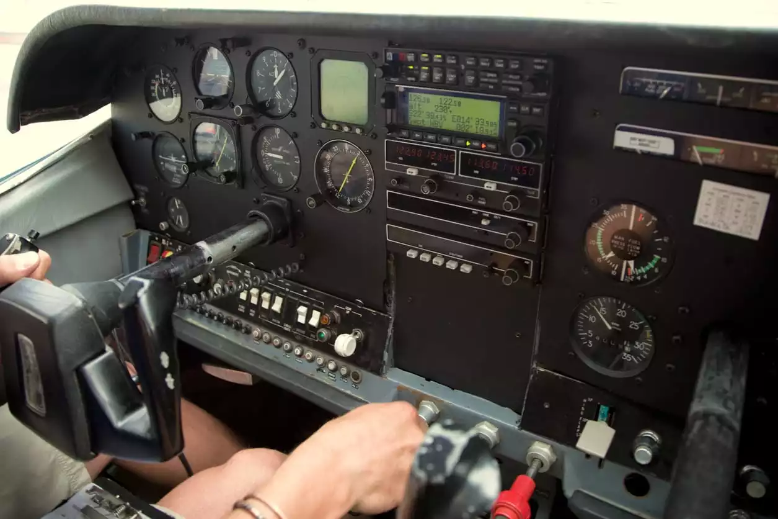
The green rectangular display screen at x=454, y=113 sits 0.937 m from the camera.
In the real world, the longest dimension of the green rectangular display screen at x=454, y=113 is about 0.091 m.
